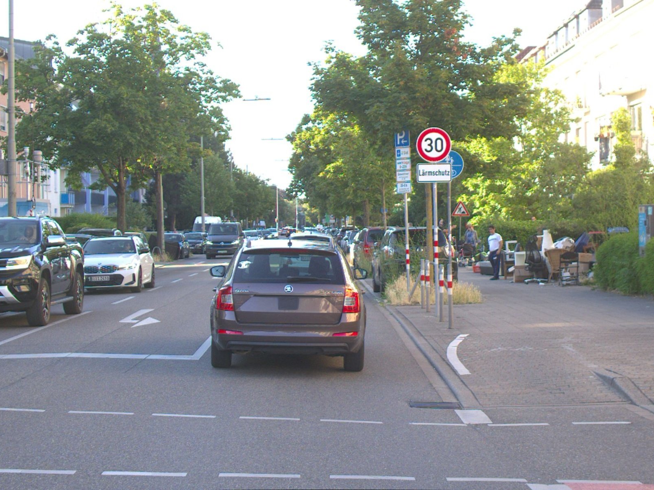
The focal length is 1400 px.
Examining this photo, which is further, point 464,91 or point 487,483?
point 464,91

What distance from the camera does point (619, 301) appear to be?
27.6 meters

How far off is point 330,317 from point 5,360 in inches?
171

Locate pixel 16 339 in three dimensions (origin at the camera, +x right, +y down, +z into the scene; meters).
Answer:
(-4.31, 1.32, 19.49)

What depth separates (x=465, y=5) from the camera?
28.0m

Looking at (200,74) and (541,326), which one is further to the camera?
(200,74)

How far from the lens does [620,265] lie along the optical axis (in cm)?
3049

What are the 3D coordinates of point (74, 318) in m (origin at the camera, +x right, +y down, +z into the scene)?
(-4.31, 1.25, 23.89)

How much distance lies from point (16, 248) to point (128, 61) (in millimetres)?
32287

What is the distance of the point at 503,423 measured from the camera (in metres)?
12.1

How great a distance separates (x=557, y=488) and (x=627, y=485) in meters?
0.50

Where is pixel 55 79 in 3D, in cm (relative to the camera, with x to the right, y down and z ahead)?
(-1073, -651, 5528)

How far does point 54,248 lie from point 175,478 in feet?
48.7

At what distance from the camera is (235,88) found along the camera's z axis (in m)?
56.9

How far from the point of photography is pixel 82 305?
84.6 feet

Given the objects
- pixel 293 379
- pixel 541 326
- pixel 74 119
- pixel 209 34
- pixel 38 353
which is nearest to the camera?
pixel 293 379

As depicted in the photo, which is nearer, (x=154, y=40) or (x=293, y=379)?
(x=293, y=379)

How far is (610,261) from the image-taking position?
31405 millimetres

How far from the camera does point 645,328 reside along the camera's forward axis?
20.6 m

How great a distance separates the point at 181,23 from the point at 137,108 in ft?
13.3

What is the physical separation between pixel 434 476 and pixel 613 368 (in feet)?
23.0

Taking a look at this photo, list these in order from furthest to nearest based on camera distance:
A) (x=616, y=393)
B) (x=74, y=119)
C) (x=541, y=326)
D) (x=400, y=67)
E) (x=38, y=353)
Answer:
(x=74, y=119)
(x=400, y=67)
(x=541, y=326)
(x=38, y=353)
(x=616, y=393)

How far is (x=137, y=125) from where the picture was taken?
176ft
